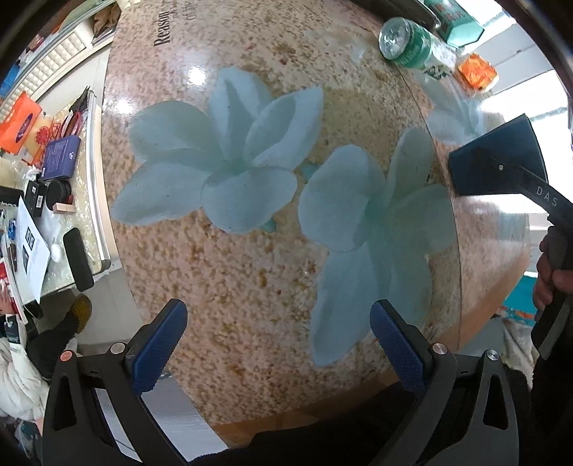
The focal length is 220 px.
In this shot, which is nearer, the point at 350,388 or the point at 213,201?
the point at 213,201

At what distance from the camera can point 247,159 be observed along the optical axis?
0.512ft

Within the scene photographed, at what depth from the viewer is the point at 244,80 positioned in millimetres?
152

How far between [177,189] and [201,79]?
102mm

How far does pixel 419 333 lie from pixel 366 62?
0.811 ft

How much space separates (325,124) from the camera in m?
0.163

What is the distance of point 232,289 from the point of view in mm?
159

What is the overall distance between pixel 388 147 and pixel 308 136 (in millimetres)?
76

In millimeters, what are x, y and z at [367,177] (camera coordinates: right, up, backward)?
(71, 51, -169)

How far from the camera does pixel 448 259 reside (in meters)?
0.186

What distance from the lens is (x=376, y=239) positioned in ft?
0.566

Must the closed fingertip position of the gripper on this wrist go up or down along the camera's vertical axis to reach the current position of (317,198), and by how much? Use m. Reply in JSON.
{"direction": "up", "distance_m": 0.065}

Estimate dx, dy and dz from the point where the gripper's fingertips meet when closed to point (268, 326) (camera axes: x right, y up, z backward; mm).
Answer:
(-11, -35, -33)

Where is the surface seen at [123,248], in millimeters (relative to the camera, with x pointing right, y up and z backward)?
(-130, -9, -145)

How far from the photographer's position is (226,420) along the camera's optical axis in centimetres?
16.3

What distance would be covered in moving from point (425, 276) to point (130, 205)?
27.5cm

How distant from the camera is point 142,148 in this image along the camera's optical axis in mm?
144

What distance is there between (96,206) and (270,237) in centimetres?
54.6

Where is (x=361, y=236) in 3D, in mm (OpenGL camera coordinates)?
(64, 2, -170)

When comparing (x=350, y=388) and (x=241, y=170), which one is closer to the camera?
(x=241, y=170)

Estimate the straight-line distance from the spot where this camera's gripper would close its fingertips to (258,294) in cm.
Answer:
3.7

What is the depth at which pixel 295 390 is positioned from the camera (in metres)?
0.170

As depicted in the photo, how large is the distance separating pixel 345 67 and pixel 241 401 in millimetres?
339

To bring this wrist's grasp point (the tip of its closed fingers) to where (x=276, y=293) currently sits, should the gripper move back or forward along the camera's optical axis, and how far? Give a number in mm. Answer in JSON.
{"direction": "forward", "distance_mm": 33}
